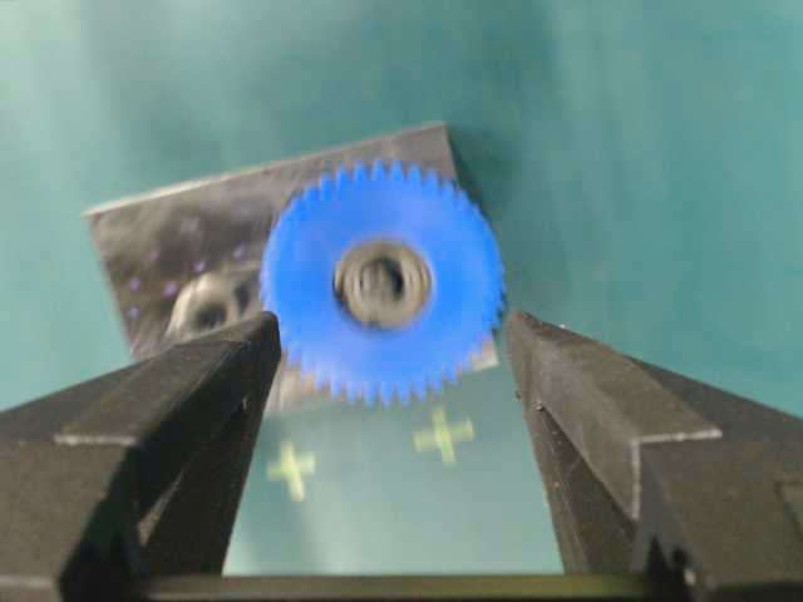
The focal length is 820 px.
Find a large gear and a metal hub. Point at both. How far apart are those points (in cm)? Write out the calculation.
Large gear: pixel (366, 210), depth ≈ 28.6 cm
Metal hub: pixel (383, 281), depth ≈ 29.3 cm
Gap in the image plane ≈ 2.5 cm
Depth gap = 29.3 - 28.6 = 0.7 cm
Distance = √(gap in the image plane² + depth gap²) = √(2.5² + 0.7²) = 2.6 cm
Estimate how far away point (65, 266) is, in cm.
36.0
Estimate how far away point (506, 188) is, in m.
0.346
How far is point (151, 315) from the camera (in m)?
0.340
